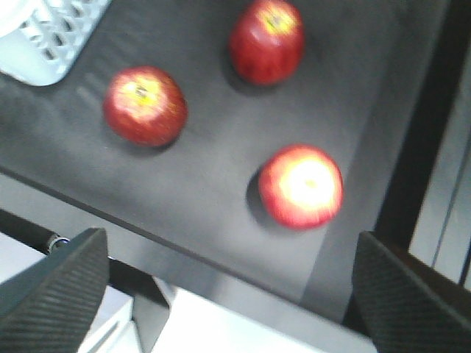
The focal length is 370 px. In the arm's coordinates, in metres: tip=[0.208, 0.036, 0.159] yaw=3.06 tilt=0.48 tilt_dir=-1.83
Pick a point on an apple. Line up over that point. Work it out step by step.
Apple: at (144, 104)
Where the gripper would land: (208, 220)
Gap right in the picture ≈ -0.058 m
Gap up in the picture ≈ 0.098 m
Picture right, in the arm's axes = (cos(yaw), sin(yaw)) = (cos(3.06), sin(3.06)) = (-0.997, 0.082)
Picture up, in the arm's axes = (-sin(yaw), cos(yaw)) = (-0.082, -0.997)
Move = gap right × picture right + gap up × picture up = -0.058 × (-0.997, 0.082) + 0.098 × (-0.082, -0.997) = (0.050, -0.102) m
Goal = tip + move = (0.208, 0.036) + (0.050, -0.102) = (0.258, -0.066) m
Distance to move = √(0.050² + (-0.102)²) = 0.114 m
Lined up already (within 0.02 m)? 0.114 ≥ 0.02, so no
